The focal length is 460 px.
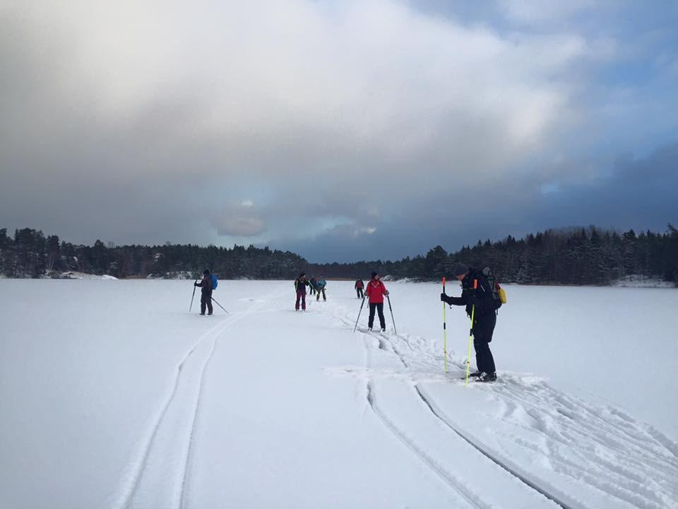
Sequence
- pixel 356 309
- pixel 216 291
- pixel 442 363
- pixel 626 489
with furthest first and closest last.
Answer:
1. pixel 216 291
2. pixel 356 309
3. pixel 442 363
4. pixel 626 489

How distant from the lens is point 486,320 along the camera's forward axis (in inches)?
301

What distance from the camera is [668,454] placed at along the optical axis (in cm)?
457

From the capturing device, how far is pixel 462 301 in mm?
7867

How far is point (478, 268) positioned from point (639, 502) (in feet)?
15.6

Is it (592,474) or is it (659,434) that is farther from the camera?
(659,434)

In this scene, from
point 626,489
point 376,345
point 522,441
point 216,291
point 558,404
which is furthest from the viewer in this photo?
point 216,291

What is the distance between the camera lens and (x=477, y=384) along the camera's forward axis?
739cm

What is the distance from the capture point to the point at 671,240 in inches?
3127

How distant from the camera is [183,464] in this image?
409cm

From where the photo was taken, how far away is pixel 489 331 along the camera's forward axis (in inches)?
301

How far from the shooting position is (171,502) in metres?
3.43

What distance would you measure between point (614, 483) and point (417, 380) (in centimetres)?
381

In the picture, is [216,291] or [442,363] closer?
[442,363]

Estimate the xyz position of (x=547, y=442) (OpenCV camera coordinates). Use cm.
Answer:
(222, 199, 484)

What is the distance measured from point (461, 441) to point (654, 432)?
2.41 metres

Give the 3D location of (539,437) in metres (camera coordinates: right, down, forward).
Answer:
(2.19, 2.00, 4.98)

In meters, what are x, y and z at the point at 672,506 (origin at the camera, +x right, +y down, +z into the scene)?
(2.56, 1.93, 3.49)

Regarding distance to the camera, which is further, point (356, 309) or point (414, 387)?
point (356, 309)

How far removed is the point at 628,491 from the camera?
3.72 m

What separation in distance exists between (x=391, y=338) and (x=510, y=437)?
25.5 ft

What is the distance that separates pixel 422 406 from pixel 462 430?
0.94 metres

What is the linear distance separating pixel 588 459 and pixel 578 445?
39 cm
